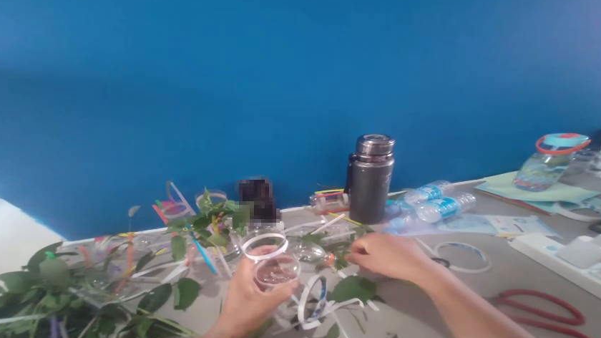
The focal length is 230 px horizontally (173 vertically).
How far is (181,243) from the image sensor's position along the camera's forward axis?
0.312 m

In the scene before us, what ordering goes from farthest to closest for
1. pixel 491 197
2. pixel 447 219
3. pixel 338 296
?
pixel 491 197, pixel 447 219, pixel 338 296

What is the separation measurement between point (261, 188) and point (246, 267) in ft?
0.982

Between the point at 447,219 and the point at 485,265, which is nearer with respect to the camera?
the point at 485,265

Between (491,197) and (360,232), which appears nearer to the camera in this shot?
(360,232)

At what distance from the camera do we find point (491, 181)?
2.296 ft

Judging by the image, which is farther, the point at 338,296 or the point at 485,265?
the point at 485,265

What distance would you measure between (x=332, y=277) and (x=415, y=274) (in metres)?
0.169

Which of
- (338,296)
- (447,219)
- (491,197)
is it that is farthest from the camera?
(491,197)

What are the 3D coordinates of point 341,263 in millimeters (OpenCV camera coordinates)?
(80, 240, 397)

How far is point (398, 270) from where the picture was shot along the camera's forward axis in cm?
26.7

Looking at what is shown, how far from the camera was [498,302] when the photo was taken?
12.09 inches

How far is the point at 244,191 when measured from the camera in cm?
54.0

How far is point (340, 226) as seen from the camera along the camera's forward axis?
1.439ft

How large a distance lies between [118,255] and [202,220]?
0.290 metres

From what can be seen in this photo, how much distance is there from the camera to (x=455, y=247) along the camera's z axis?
1.416ft

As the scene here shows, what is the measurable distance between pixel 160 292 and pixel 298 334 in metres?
0.273

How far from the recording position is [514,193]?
0.623 metres

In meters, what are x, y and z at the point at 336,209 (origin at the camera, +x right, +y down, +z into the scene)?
(0.098, 0.150, 0.604)

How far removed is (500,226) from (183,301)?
683mm

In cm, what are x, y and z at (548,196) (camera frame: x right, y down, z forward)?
(64.3, 9.6, 59.2)

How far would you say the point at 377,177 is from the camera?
47.1 cm

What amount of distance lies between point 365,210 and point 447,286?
0.937 ft
